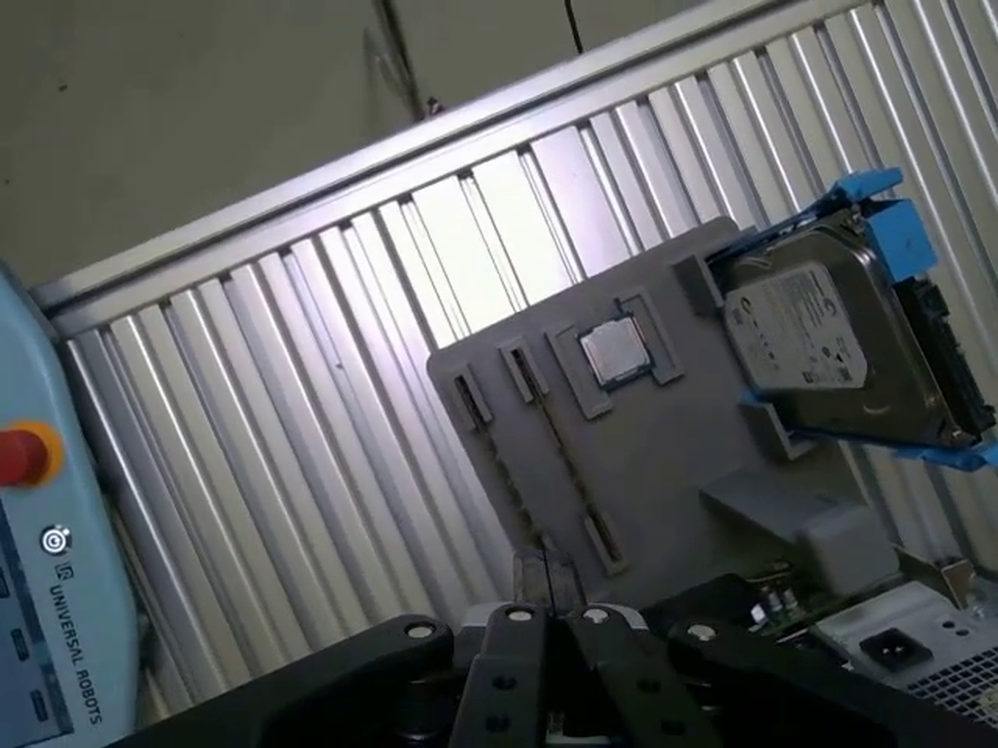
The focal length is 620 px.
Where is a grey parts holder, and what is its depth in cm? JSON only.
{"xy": [590, 404], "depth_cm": 36.1}
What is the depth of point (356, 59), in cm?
108.4
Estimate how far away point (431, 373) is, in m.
0.369
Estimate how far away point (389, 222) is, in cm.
37.2
